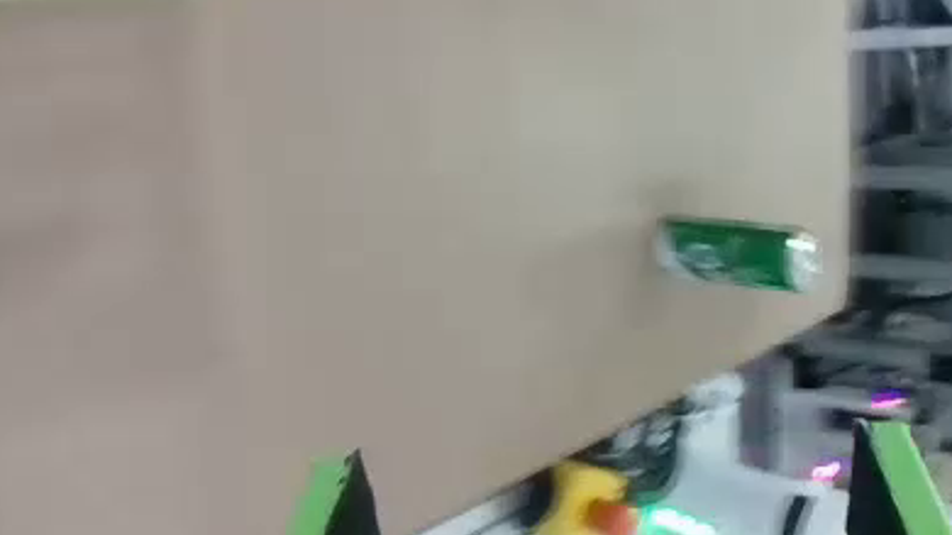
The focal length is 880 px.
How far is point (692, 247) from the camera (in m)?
0.703
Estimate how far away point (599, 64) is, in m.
0.656
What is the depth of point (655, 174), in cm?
71.9
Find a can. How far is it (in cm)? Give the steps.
Location: (735, 252)
Endpoints: (657, 242), (821, 266)
Span in the image = √((821 − 657)² + (266 − 242)²) = 166 px
Real span ≈ 13.6 cm
Distance from the camera = focal length × real span / span in the image = 880 × 13.6 / 166 = 72.1 cm
